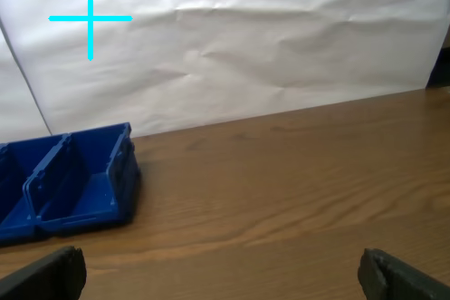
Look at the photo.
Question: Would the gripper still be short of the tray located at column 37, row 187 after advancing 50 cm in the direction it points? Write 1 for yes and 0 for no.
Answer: 0

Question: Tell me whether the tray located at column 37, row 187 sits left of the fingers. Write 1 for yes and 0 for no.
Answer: 1

